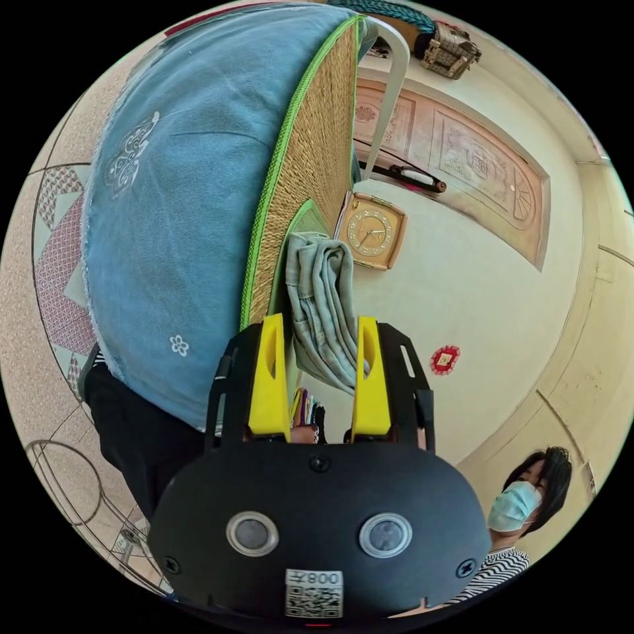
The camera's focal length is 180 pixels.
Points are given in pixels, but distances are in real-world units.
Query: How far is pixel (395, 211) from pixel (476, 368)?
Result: About 5.4 ft, straight-line.
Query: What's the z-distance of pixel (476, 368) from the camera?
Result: 4.7 ft, roughly.
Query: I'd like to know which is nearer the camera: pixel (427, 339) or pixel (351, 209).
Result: Pixel (351, 209), I think.
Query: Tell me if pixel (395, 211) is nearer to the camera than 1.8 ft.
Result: no
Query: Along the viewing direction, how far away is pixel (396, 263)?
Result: 3.9 ft from the camera.
